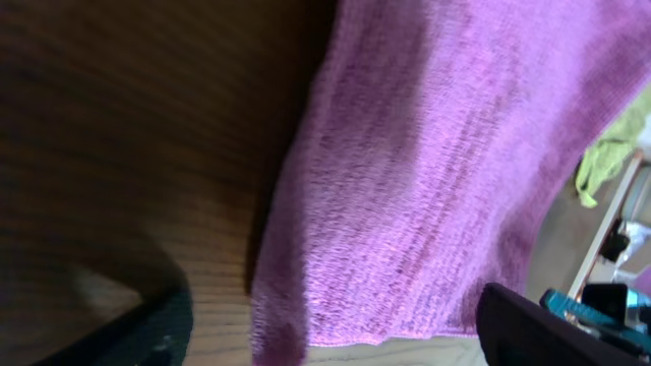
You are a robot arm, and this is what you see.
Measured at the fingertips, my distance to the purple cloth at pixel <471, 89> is 12.3 cm.
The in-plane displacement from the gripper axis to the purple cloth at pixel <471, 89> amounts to 7.0 cm right and 4.3 cm up.
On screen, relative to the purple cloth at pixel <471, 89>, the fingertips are lower.
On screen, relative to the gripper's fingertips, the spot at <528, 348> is lower.
